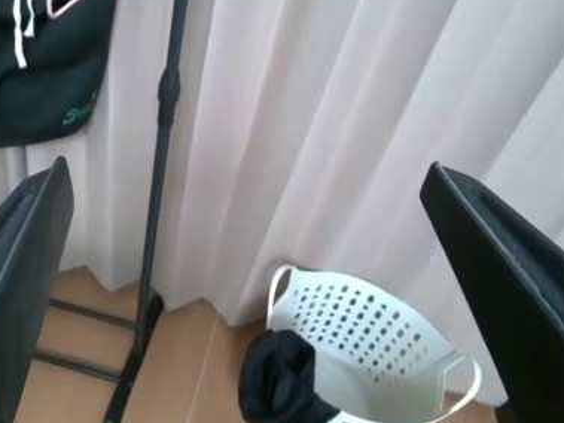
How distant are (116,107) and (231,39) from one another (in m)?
0.290

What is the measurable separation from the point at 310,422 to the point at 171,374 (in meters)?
0.389

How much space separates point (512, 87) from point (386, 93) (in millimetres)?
214

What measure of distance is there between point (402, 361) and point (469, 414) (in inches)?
12.10

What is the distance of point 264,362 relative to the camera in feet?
3.360

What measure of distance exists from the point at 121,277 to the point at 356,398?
0.706 metres

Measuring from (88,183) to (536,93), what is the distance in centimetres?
96.0

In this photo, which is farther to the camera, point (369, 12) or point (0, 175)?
point (0, 175)

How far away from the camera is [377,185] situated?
1065mm

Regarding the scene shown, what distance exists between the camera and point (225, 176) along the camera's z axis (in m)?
1.107

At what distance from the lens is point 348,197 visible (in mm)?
1113

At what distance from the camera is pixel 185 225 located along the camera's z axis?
119.5 cm

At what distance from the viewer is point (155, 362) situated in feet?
3.929

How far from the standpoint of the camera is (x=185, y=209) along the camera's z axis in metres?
1.167

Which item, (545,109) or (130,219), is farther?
(130,219)

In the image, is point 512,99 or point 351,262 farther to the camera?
point 351,262

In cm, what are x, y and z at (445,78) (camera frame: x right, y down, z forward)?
(28.9, -23.8, 90.3)

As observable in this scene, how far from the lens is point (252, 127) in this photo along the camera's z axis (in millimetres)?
1012

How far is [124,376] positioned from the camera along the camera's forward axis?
113.0 centimetres

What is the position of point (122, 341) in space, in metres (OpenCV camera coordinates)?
(-0.413, 0.340, 1.208)

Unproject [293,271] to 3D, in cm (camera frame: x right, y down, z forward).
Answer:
(2.6, 15.3, 123.5)
